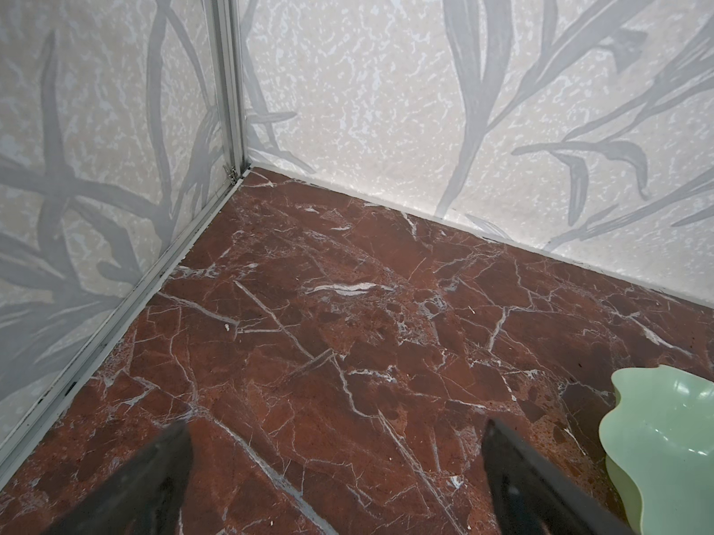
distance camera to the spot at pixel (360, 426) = 0.309 m.
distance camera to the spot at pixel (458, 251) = 0.502 m.
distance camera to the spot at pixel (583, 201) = 0.509 m.
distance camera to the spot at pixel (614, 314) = 0.489 m.
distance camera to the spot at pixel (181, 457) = 0.086 m.
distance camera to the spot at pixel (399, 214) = 0.527 m.
